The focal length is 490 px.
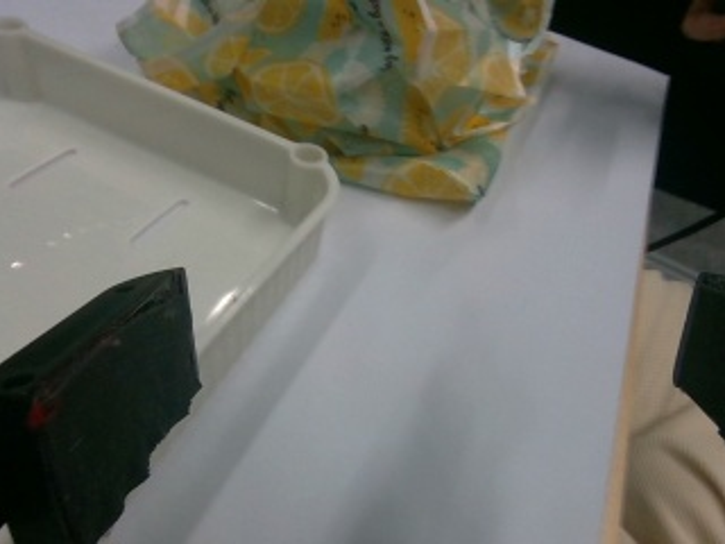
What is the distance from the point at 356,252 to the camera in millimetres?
232

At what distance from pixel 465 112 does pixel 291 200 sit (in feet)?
0.331

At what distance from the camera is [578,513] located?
16.6cm

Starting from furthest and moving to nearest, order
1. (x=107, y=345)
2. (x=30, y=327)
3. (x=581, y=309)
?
(x=581, y=309)
(x=30, y=327)
(x=107, y=345)

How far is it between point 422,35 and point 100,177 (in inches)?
6.33

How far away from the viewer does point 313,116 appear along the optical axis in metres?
0.238

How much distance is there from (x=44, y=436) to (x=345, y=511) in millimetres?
119

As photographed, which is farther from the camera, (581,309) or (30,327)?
(581,309)

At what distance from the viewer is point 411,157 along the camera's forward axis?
255 mm

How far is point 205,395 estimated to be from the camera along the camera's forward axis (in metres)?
0.171

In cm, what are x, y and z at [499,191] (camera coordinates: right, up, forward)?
(8.1, 4.7, 28.5)

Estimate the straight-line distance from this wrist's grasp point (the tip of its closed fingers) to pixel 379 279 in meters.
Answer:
0.111

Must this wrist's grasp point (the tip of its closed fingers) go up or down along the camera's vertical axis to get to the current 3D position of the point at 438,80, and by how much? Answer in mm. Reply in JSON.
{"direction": "up", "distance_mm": 94}

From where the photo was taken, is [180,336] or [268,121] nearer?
[180,336]

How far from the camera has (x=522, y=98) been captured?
25.0 cm

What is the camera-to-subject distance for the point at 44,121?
10.03 inches

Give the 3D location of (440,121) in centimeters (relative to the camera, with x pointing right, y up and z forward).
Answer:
(4.1, 7.8, 25.2)

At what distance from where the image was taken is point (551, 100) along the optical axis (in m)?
0.372

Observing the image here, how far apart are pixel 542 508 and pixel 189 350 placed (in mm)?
140

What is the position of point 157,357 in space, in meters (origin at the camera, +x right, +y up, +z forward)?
(-0.031, -0.013, 0.075)

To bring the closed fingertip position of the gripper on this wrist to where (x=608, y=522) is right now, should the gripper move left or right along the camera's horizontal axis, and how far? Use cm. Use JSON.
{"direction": "right", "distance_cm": 6.9}

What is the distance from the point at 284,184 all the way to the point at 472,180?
3.71 inches

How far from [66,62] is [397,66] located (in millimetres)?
158

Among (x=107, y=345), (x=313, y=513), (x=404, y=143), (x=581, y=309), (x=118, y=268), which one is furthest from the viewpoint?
(x=404, y=143)

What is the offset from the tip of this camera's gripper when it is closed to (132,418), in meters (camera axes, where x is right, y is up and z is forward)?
(-0.048, -0.013, -0.042)

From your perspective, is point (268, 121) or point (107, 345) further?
point (268, 121)

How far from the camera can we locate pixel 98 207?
225 mm
